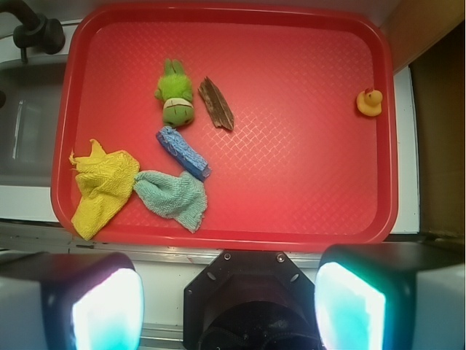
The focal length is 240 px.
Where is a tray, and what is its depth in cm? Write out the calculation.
Position in the image: (306, 189)
Edges: (59, 120), (395, 132)
Apparent size = sqrt((395 - 59)**2 + (132 - 120)**2) = 336 px
True size ~ 40.5 cm
Distance from the camera = focal length * true size / apparent size = 240 * 40.5 / 336 = 28.9 cm
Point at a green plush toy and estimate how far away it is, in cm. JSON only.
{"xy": [173, 92], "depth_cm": 26.3}
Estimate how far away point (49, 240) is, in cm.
29.3
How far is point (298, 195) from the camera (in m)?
0.282
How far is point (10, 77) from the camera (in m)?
0.312
